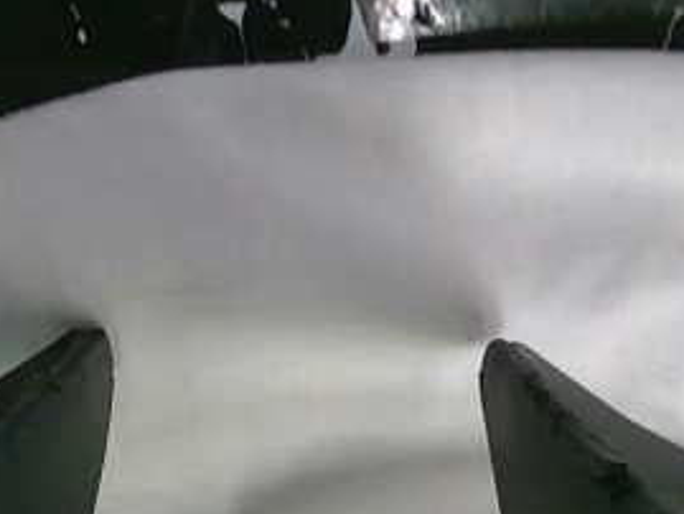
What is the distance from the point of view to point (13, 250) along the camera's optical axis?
0.476 feet

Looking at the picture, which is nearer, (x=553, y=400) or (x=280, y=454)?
(x=553, y=400)

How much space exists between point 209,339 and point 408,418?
38mm

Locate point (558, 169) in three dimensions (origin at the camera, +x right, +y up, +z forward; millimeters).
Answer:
(34, 14, 156)

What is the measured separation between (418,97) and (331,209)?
2.1 cm

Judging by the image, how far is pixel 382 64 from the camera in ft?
0.49

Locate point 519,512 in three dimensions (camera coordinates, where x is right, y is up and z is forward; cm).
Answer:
(2.3, -3.2, 12.8)

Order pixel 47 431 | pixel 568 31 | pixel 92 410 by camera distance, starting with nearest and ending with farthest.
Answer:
pixel 47 431 < pixel 92 410 < pixel 568 31

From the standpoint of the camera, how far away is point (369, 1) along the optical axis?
147 millimetres

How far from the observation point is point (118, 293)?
0.498 feet

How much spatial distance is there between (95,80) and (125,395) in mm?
51

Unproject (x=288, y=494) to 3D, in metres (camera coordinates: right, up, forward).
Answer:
(-0.009, -0.041, 0.172)

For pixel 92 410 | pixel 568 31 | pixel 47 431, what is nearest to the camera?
pixel 47 431

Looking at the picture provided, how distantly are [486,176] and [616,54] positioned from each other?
27mm

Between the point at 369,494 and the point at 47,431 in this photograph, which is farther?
the point at 369,494

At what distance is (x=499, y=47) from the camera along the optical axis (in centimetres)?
15.3

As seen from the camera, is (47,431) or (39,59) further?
(39,59)

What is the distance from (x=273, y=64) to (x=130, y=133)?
0.02 m

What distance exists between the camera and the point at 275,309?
0.16 metres

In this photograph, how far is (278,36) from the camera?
0.15 metres

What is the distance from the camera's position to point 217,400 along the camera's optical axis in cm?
16.5

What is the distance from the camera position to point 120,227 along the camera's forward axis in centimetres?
14.8

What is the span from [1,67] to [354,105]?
0.05m
